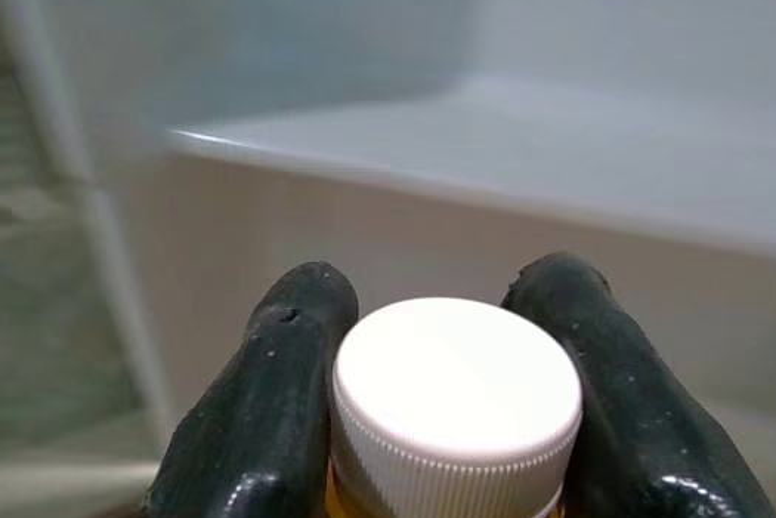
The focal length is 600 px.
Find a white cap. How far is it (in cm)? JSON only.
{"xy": [457, 418], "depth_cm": 6.2}
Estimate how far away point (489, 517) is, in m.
0.062
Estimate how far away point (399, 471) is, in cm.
6.1
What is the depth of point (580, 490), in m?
0.067
